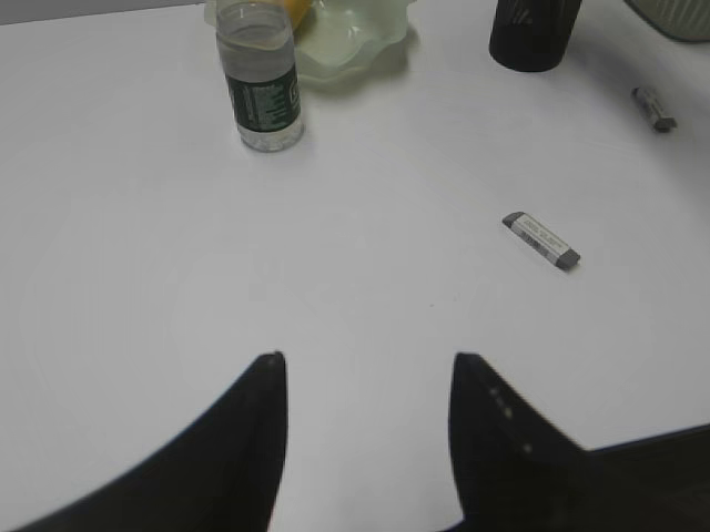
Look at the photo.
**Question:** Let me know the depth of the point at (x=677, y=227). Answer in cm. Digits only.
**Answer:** 43.9

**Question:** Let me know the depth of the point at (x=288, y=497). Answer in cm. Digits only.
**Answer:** 31.9

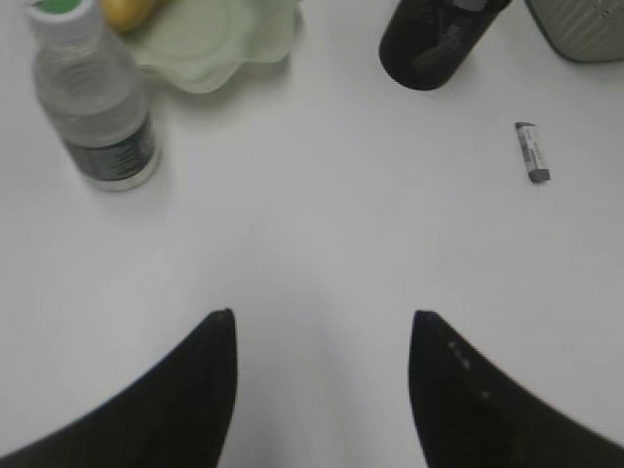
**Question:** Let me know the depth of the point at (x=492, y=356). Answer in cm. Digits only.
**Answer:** 37.7

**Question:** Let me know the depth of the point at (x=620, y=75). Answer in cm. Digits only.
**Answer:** 50.4

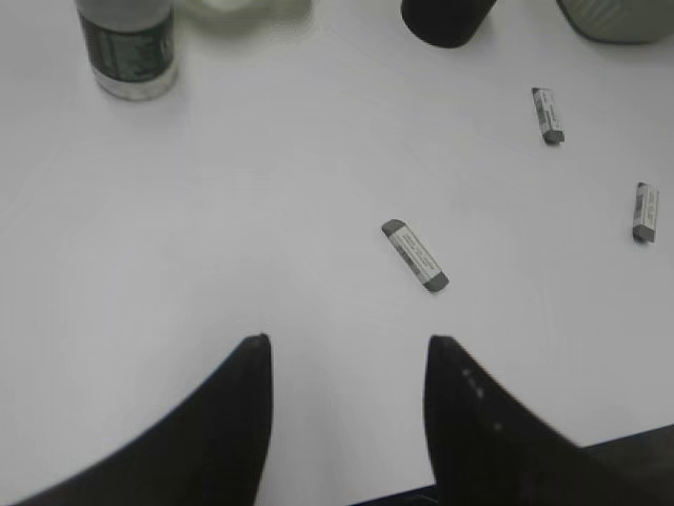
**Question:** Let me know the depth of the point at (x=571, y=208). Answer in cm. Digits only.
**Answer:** 45.6

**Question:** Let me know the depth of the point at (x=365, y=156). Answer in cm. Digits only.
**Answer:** 42.2

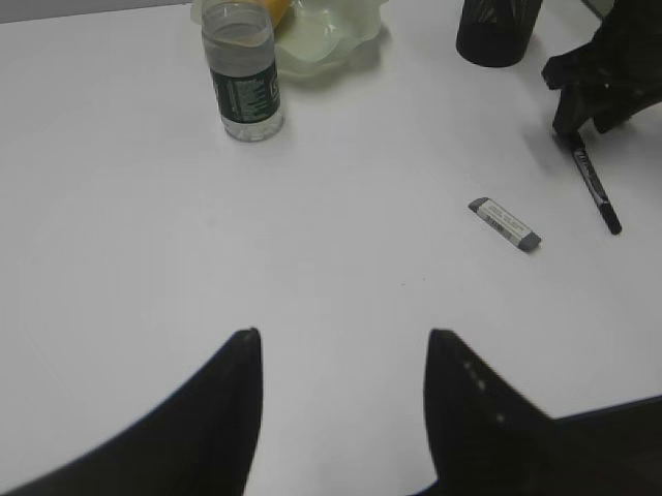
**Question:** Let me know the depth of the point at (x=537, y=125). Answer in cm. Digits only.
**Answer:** 50.4

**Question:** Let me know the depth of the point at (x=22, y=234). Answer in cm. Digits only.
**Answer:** 42.6

